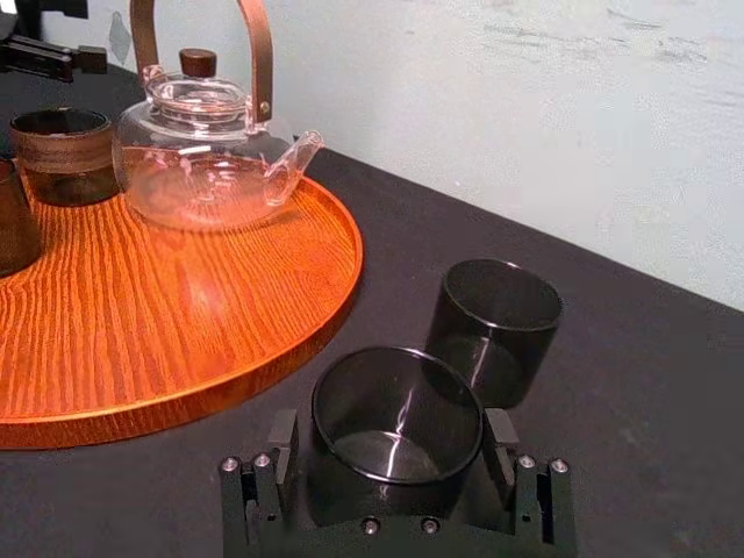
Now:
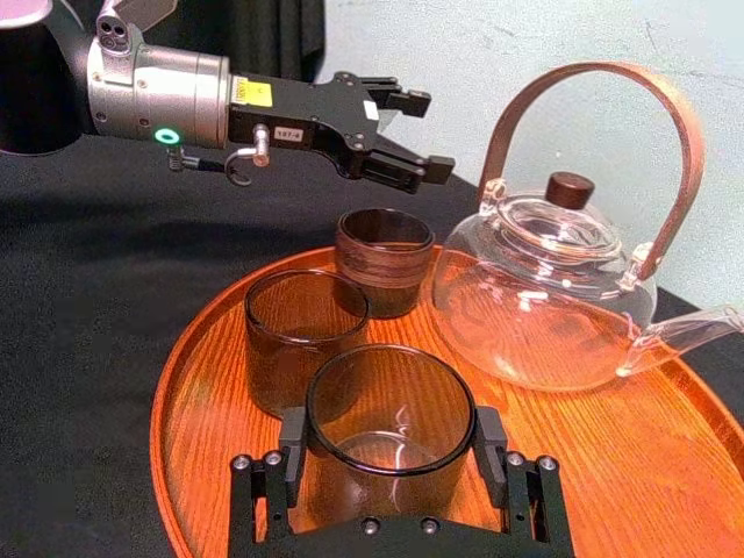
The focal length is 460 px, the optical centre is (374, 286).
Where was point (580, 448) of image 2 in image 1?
[238, 260]
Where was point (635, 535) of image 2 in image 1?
[260, 298]
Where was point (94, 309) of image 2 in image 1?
out of view
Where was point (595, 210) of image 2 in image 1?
[230, 80]
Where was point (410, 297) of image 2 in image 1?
[103, 181]
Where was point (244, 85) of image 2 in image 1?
out of view
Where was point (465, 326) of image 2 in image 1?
[140, 189]
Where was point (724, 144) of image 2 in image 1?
[363, 31]
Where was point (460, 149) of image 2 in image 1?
hidden
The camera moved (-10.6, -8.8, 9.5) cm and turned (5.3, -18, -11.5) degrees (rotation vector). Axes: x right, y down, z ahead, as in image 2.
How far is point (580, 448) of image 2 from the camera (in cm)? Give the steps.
In image 1: (238, 260)
Lens distortion: small
Without the rotation = (238, 260) rotated by (-5.3, 18, 11.5) degrees = (389, 292)
Disparity in x = 389 - 580 = -191 px
Pixels from centre = 389 - 374 = 15 px
Depth = (focal length · move right - pixels from centre · move ahead) / disparity = (460 · (-10.6) - 15 · 9.5) / (-191) = (-4876 - 142.5) / (-191) = -5018.5 / (-191) = 26.3 cm
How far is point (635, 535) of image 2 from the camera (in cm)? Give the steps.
In image 1: (260, 298)
Lens distortion: small
Without the rotation = (260, 298) rotated by (-5.3, 18, 11.5) degrees = (401, 332)
Disparity in x = 401 - 635 = -234 px
Pixels from centre = 401 - 374 = 27 px
Depth = (focal length · move right - pixels from centre · move ahead) / disparity = (460 · (-10.6) - 27 · 9.5) / (-234) = (-4876 - 256.5) / (-234) = -5132.5 / (-234) = 21.9 cm
